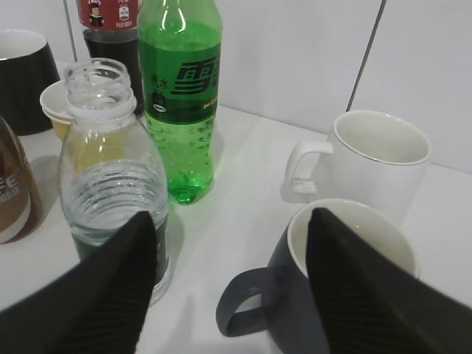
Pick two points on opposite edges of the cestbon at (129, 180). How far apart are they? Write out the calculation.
Actual size ≈ 5.6 cm
Edge pixels: (60, 180), (167, 180)
Size in the image = 167 - 60 = 107 px
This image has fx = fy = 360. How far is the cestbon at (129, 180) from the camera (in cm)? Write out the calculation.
Depth = focal length × actual size / size in the image = 360 × 5.6 / 107 = 18.8 cm
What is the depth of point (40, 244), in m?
0.289
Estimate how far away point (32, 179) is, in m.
0.296
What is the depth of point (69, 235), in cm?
29.6
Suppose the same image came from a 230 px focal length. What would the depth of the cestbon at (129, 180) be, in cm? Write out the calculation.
Depth = focal length × actual size / size in the image = 230 × 5.6 / 107 = 12.0 cm
